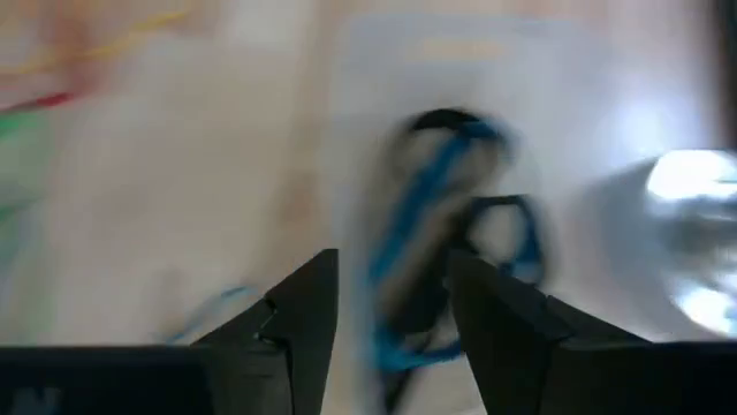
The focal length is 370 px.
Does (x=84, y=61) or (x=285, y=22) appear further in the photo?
(x=285, y=22)

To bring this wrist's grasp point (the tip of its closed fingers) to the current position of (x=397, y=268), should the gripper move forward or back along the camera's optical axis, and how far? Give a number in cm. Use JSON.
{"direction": "forward", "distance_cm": 9.5}

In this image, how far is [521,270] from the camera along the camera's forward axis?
0.663 ft

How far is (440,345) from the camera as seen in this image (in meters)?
0.182

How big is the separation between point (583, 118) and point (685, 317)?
0.481 feet

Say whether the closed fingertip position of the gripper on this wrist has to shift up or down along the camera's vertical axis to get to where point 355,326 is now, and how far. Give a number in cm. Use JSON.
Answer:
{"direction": "down", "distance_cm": 4.6}

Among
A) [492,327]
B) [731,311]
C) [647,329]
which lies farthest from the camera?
[647,329]

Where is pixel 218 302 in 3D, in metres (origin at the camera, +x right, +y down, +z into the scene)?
(-0.073, 0.048, 0.185)

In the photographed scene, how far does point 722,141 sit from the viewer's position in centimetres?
30.7

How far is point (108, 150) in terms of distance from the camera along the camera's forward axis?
18.8 cm

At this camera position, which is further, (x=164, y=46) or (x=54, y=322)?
(x=164, y=46)

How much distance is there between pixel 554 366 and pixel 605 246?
23.6 centimetres

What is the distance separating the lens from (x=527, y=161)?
0.832ft

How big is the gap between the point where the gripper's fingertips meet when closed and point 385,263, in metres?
0.095

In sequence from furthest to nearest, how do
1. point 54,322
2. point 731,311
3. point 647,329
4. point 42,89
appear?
point 647,329, point 731,311, point 42,89, point 54,322

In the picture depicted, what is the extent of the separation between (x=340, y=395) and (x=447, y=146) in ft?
0.496

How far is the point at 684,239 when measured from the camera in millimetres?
229

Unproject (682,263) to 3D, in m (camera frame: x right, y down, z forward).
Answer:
(0.194, 0.036, 0.227)

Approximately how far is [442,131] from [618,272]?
0.154 metres

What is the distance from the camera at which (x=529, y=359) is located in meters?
0.067

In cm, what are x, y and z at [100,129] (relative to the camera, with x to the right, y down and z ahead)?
(-13.6, -3.8, 18.9)

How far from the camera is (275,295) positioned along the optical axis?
73 millimetres

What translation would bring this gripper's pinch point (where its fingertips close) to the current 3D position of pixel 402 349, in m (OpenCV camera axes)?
(0.006, 0.047, 0.062)

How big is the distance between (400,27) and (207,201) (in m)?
0.168

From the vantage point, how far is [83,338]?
167 mm

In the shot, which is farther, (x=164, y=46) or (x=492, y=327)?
(x=164, y=46)

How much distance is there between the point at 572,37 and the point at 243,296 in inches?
12.01
